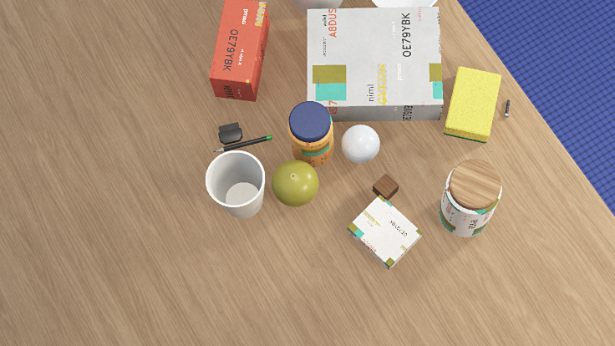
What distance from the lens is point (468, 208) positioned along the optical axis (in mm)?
1242

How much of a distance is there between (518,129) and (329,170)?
11.39 inches

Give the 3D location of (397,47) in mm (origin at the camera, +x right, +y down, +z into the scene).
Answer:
(133, -186, 1404)

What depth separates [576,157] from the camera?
227.0cm

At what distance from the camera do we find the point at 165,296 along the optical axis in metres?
1.363

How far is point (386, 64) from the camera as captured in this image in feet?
4.578

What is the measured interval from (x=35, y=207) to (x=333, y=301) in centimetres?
46.5

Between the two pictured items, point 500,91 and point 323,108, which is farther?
point 500,91

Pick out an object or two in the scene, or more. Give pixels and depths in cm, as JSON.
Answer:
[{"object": "box", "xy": [240, 49], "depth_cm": 140.4}, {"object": "jar", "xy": [470, 197], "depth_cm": 123.9}, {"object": "cup", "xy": [236, 183], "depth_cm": 140.8}, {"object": "ball", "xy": [360, 144], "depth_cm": 136.5}]

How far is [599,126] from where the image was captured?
229.2 cm

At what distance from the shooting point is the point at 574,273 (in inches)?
52.95

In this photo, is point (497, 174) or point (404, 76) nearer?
point (497, 174)

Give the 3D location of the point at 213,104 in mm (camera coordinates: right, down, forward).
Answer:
(-144, -106, 1456)

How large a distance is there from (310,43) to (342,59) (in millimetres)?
55

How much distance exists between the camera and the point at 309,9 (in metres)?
1.431

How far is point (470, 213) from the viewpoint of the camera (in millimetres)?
1252

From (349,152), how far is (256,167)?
0.140 meters
